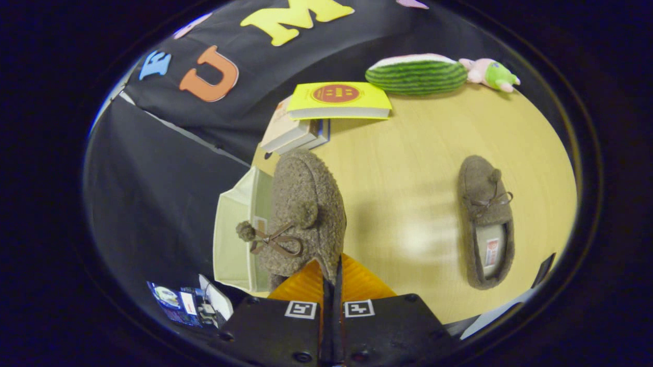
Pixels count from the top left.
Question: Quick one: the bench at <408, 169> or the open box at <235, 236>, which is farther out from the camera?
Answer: open box

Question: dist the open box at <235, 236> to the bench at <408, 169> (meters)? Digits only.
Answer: 0.463

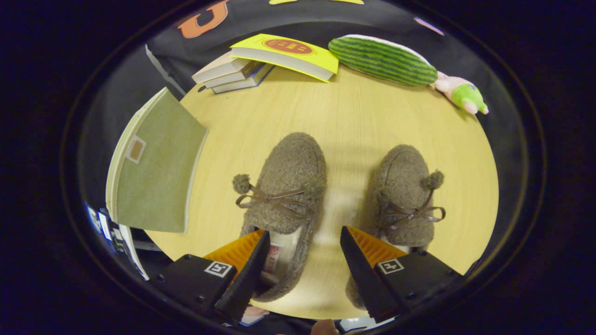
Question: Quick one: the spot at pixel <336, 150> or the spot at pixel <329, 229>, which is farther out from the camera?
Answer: spot at pixel <336, 150>

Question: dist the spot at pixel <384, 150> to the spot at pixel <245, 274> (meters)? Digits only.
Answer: 0.241

